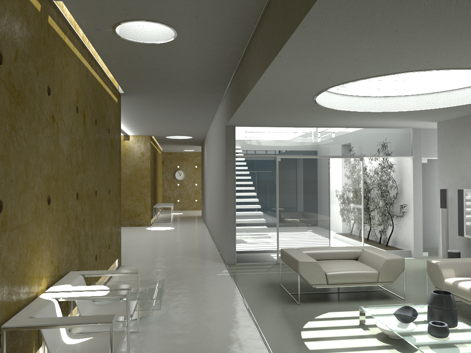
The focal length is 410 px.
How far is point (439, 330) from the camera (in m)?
3.634
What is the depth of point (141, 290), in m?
4.848
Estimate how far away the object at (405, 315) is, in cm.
406.1
